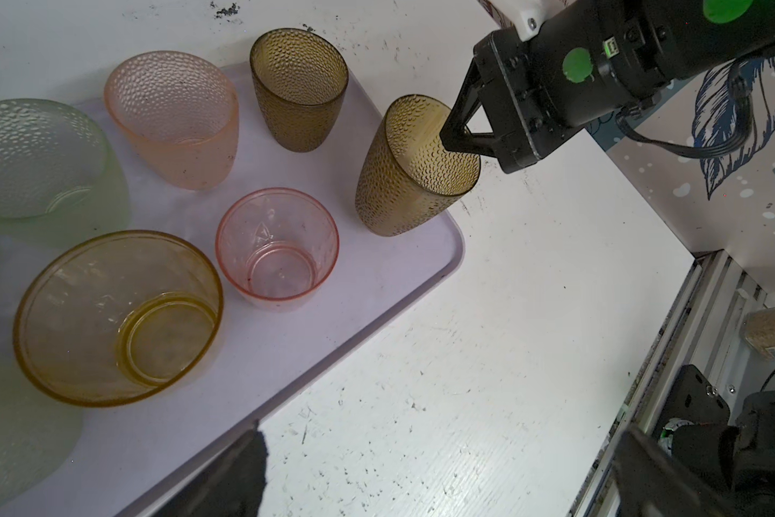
the tray at 146,441 forward distance from tips along the tool axis (centimeters)	9.6
gripper advance to level with the smooth pink tumbler at 272,251 (centimeters)	20.9
the tray at 146,441 left-right relation to gripper	left
